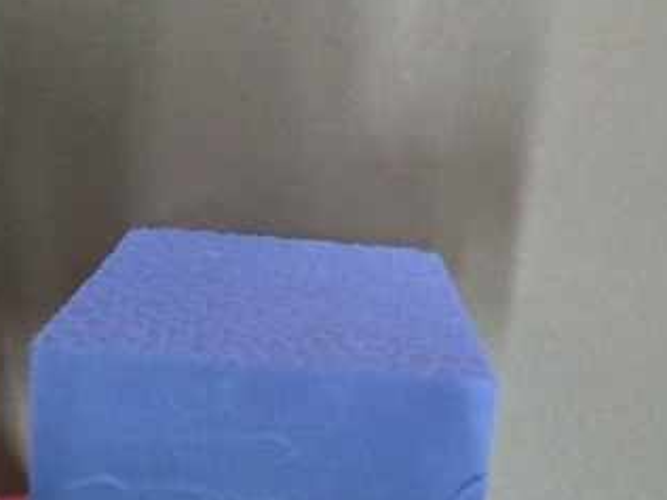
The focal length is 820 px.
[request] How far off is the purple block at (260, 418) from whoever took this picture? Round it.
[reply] 0.11 meters
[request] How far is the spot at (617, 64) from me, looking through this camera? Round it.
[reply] 0.16 meters
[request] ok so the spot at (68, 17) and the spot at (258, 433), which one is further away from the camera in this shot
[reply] the spot at (68, 17)
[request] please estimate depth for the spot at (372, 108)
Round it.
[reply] 0.15 meters
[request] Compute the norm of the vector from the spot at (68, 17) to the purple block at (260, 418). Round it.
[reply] 0.08 meters
